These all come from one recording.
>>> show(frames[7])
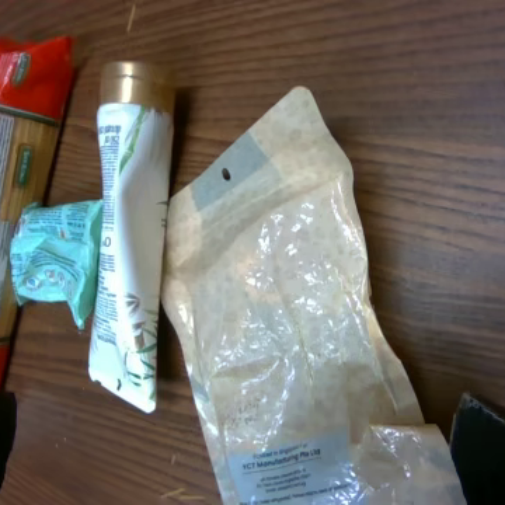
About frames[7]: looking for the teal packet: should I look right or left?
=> Left
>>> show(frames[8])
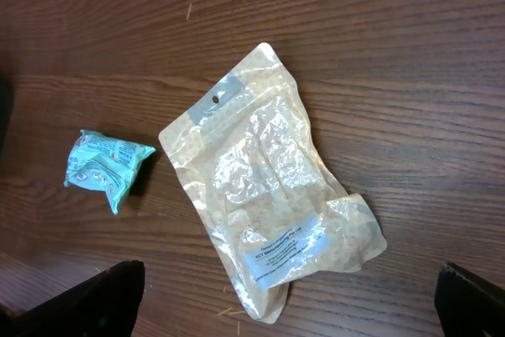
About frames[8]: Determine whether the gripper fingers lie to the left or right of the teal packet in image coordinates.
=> Right
